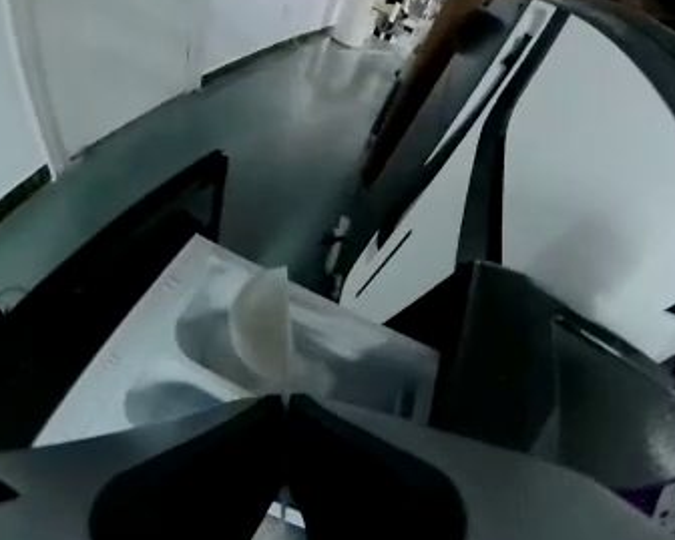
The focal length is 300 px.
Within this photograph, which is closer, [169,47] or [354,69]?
[169,47]

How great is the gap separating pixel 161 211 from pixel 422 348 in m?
0.155

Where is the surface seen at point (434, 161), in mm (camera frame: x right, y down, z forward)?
(182, -195, 531)

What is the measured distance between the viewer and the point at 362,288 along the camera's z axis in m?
0.723

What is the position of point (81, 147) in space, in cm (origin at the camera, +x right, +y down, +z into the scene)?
(-117.8, -56.7, 103.9)

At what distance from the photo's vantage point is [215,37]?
150.2 cm

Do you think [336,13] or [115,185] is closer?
[115,185]

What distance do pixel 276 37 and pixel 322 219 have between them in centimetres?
208.9

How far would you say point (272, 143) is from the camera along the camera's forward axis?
1483mm

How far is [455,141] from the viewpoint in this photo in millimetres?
484

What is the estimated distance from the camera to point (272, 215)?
3.961 feet

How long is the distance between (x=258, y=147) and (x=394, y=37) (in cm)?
376.6

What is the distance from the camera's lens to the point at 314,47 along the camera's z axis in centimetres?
273.3

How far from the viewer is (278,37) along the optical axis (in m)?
2.214

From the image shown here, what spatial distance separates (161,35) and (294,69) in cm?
128.5

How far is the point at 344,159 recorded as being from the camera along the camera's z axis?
1604mm

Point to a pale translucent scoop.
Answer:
(262,332)

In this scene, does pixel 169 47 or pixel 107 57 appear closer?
pixel 107 57
